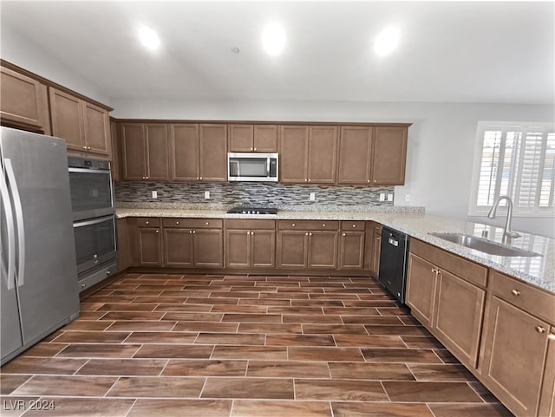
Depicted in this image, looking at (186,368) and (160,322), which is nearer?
(186,368)

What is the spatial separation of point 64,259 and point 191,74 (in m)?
2.45

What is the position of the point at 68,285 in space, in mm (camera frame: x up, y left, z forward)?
(-706, 1917, 2270)

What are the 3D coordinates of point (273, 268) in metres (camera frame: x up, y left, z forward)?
(-0.86, 0.06, 3.56)

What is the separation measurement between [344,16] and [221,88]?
193 cm

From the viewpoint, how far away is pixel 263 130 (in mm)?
3592

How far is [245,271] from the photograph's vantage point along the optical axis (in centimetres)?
360

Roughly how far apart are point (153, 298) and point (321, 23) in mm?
3281

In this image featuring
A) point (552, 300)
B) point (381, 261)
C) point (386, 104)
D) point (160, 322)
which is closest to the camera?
point (552, 300)

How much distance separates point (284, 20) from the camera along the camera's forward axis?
7.02 ft

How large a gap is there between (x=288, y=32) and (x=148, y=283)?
10.8 feet

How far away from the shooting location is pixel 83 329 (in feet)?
7.32

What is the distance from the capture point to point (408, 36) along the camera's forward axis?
91.3 inches

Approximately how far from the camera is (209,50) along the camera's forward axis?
2584 millimetres

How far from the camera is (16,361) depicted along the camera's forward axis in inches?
72.4

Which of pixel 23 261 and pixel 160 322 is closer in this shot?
pixel 23 261

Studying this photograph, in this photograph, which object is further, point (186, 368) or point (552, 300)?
point (186, 368)

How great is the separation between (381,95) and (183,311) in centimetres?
382

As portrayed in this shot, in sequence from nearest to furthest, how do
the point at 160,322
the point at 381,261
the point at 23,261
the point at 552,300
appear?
the point at 552,300
the point at 23,261
the point at 160,322
the point at 381,261

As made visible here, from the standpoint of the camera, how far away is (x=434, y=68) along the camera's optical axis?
2.84 meters

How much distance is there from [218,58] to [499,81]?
3457mm

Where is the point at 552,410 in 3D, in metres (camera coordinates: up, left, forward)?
(-0.96, -1.31, 1.18)

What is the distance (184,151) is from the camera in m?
3.64
